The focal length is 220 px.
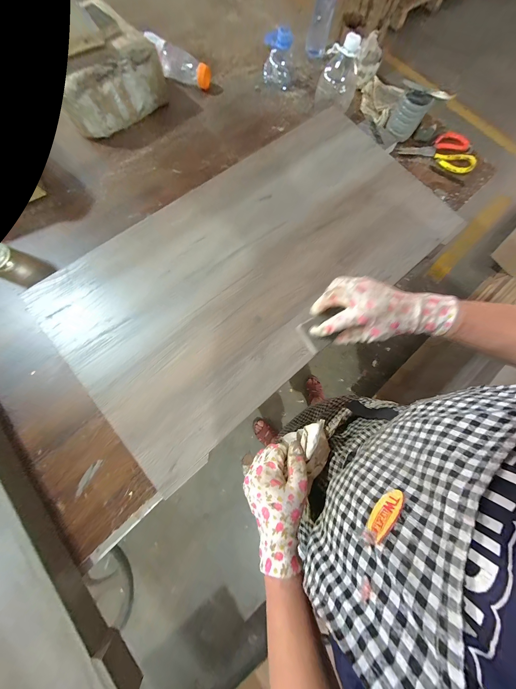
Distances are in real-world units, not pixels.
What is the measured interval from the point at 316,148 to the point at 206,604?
1.662 metres

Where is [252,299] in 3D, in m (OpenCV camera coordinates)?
(-0.009, -0.075, 0.363)

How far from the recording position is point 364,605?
14.9 centimetres

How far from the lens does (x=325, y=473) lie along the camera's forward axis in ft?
1.125

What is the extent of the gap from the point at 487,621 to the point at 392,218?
1.688 feet

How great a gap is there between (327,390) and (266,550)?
1026mm

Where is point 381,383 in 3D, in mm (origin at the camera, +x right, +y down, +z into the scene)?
(697, 220, 1235)

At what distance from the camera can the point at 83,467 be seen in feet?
1.185

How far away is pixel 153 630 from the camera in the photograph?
92.0 cm

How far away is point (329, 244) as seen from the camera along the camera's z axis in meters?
0.403

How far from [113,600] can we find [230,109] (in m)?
1.733

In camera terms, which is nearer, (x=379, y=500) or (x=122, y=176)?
(x=379, y=500)

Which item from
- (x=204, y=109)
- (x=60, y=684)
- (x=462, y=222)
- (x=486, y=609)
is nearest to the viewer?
(x=486, y=609)

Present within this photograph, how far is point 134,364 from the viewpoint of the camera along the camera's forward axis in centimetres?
32.6

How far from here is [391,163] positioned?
43.7 centimetres

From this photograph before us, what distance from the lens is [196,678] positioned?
0.969 m

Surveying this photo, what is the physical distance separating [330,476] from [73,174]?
77.0cm

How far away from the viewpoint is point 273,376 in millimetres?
345

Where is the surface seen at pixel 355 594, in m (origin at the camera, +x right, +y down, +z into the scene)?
(0.070, 0.179, 0.156)

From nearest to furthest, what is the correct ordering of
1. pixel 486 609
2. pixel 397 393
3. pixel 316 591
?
1. pixel 486 609
2. pixel 316 591
3. pixel 397 393

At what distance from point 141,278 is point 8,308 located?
0.275 m

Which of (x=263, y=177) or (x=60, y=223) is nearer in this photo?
(x=263, y=177)

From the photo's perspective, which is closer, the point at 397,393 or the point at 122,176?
the point at 122,176
